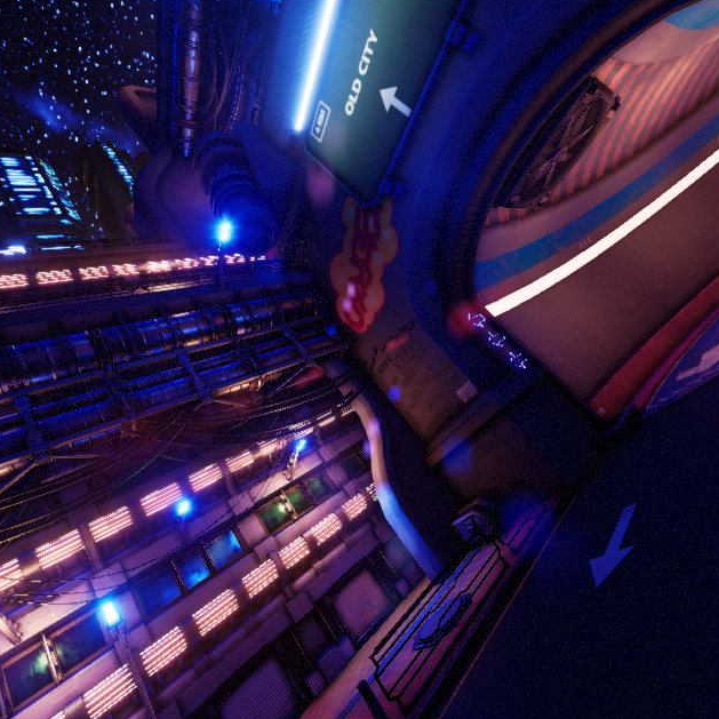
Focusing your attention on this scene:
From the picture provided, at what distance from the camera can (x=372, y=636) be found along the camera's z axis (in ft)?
48.1

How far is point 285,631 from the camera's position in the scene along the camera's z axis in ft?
45.6

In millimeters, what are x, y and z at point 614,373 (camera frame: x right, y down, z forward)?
(14229, 770, 20426)

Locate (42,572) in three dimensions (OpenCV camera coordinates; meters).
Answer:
(-10.49, 7.05, 12.14)

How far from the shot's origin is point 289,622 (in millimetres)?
13995

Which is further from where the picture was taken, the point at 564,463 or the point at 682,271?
the point at 682,271

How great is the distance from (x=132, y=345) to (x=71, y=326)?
2230 millimetres

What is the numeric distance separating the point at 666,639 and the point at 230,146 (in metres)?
24.0

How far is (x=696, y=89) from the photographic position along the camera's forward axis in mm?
26224

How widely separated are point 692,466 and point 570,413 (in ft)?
24.5

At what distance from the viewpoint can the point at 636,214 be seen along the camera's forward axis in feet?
93.5

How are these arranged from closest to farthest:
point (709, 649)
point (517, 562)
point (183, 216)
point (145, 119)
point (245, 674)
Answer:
point (709, 649), point (517, 562), point (245, 674), point (183, 216), point (145, 119)

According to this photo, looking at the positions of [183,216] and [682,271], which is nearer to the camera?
[682,271]

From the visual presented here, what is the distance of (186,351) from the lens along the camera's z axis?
1499 cm

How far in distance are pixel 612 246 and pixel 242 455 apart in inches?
1160

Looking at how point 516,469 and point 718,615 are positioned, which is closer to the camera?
point 718,615

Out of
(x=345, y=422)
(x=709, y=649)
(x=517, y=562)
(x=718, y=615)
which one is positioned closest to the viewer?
(x=709, y=649)

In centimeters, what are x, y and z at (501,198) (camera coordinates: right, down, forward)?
(693, -786, 1783)

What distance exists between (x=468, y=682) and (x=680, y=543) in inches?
193

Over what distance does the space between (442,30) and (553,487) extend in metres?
16.1

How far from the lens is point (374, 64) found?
13.7 m

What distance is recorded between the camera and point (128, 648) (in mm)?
11172

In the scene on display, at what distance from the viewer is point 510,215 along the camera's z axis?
70.3 feet
